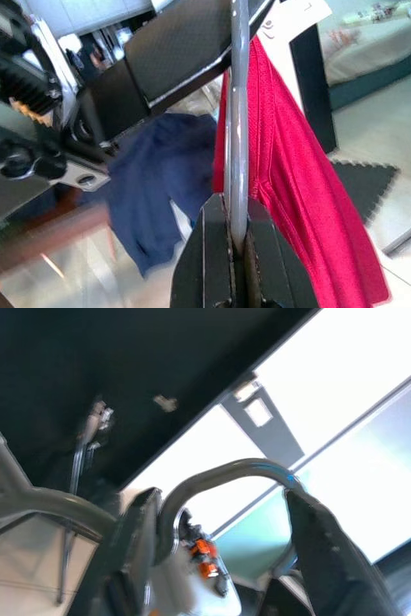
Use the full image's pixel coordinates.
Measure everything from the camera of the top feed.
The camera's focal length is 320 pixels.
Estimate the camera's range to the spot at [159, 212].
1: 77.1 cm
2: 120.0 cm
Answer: 1
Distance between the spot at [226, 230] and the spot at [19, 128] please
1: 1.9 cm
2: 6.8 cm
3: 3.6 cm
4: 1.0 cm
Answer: 2
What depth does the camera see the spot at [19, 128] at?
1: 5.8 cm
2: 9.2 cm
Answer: 2
